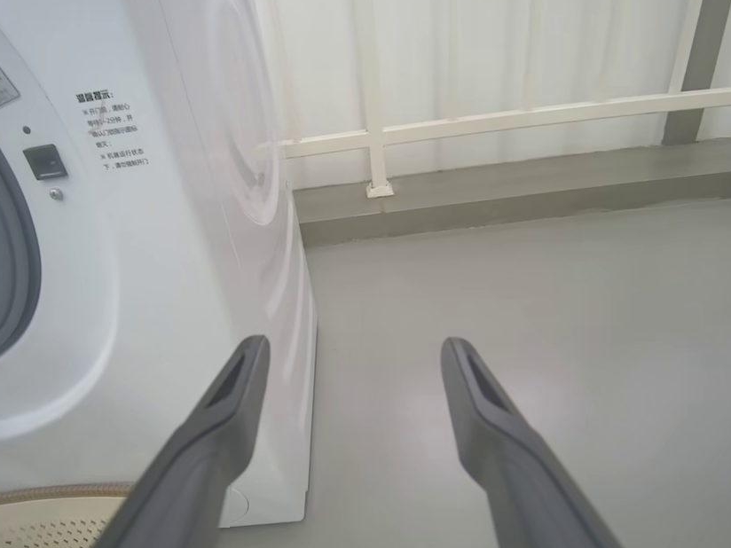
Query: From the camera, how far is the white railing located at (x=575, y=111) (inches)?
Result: 46.4 in.
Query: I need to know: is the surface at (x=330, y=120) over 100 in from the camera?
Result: No
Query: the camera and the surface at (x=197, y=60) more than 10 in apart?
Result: Yes
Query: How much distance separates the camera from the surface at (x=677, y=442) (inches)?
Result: Roughly 22.3 in.
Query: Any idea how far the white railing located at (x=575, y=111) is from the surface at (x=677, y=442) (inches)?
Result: Best guess: 35.1 in.
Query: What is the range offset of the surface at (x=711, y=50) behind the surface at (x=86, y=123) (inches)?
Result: It's 35.9 in farther away.
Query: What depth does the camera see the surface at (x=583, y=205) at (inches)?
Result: Somewhere near 45.6 in.
